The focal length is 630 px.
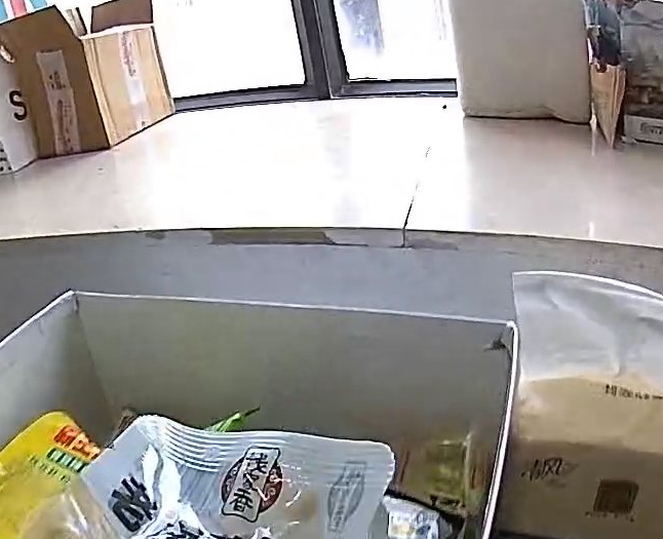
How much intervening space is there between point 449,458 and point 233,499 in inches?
8.04

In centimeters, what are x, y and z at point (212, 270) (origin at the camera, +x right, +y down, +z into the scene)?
(-8.9, 0.1, 47.2)

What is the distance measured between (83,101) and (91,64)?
0.05m

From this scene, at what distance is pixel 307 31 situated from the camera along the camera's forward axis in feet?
3.04

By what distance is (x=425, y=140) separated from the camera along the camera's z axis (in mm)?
652

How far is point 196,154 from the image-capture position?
690mm

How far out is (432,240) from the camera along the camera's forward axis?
0.42 meters

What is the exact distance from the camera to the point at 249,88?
100.4 centimetres

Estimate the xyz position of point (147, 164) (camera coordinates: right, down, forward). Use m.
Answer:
(-0.201, -0.122, 0.686)

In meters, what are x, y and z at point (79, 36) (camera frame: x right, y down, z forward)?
(-0.304, -0.318, 0.742)

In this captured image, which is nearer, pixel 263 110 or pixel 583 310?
pixel 583 310

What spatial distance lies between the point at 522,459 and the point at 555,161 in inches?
13.31

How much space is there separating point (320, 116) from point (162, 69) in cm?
31.5

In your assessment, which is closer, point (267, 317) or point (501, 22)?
point (267, 317)

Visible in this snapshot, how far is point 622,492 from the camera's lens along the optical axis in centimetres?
30.0

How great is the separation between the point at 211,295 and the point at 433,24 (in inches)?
25.30

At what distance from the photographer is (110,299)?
1.286 feet

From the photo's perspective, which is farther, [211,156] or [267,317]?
[211,156]

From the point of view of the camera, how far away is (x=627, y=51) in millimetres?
595

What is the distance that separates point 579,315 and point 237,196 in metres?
0.30

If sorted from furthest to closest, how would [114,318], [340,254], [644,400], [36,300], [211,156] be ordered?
[211,156], [36,300], [340,254], [114,318], [644,400]

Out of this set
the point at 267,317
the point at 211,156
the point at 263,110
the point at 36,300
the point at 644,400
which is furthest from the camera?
the point at 263,110

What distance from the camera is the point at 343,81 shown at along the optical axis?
3.144 ft
